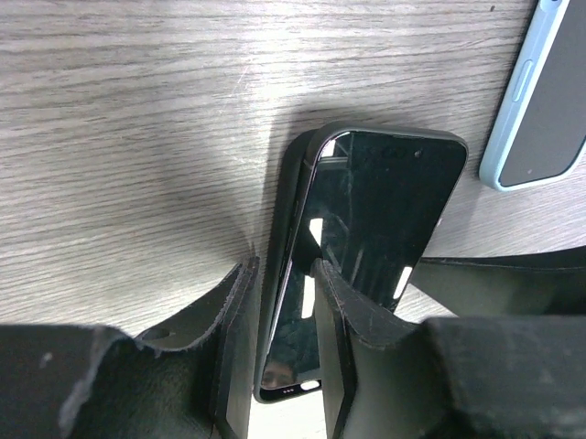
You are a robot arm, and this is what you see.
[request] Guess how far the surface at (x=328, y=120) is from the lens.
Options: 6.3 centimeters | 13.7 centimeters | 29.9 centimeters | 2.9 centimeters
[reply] 13.7 centimeters
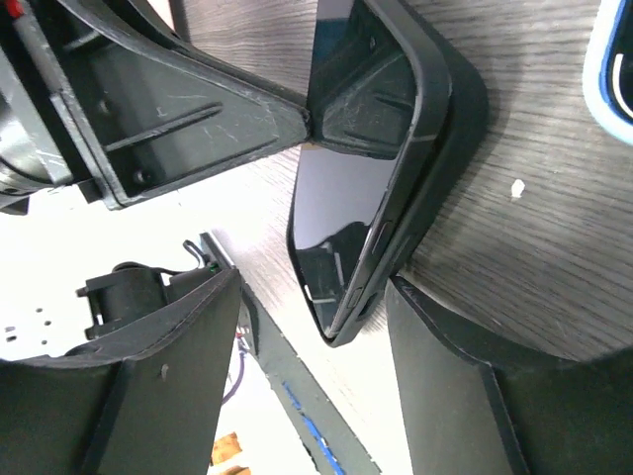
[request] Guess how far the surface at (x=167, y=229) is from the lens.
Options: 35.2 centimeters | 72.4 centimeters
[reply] 72.4 centimeters
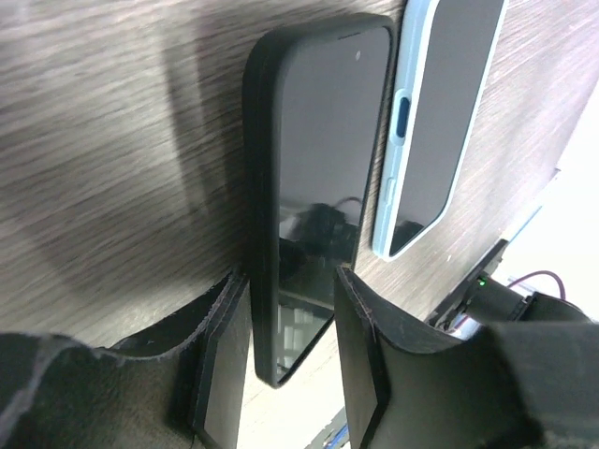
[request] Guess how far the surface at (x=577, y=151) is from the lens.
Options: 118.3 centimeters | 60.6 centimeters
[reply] 60.6 centimeters
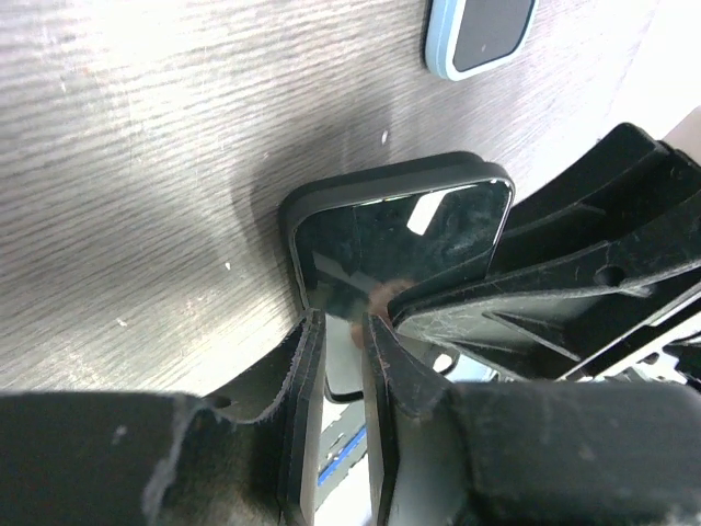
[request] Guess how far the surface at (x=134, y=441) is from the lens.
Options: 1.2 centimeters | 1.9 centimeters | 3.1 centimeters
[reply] 3.1 centimeters
